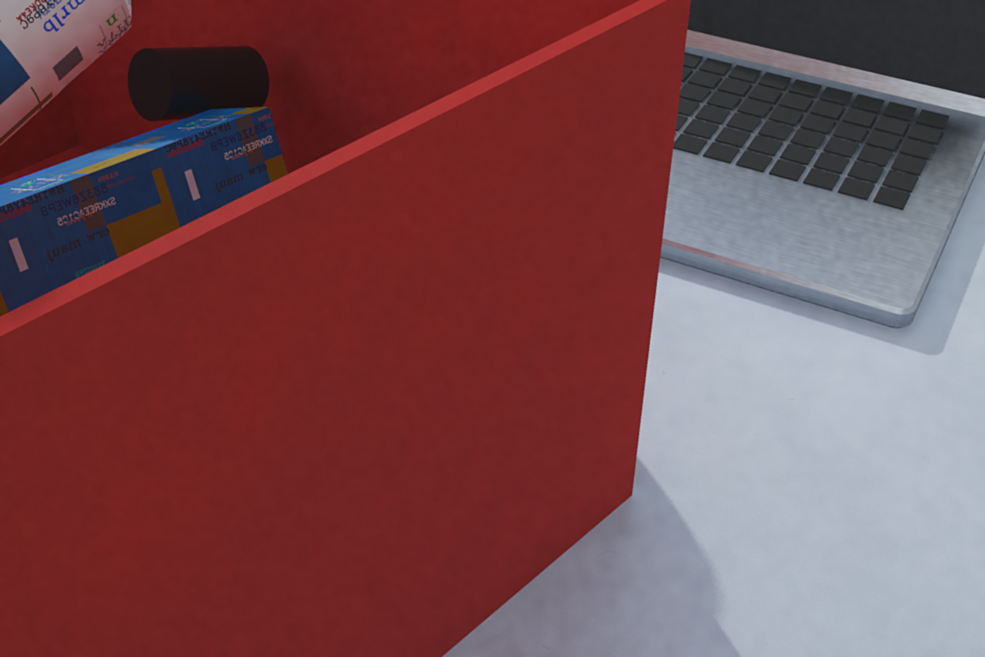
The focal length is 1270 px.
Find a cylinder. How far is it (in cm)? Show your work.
Position in the image: (195, 81)
Endpoints: (128, 85), (268, 81)
Apparent size = √((268 − 128)² + (85 − 81)²) = 140 px
True size ≈ 5.5 cm
Depth = focal length × true size ÷ apparent size = 1270 × 5.5 ÷ 140 = 49.9 cm
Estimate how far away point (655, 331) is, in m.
0.60
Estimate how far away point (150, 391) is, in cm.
28.9
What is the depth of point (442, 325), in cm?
36.4
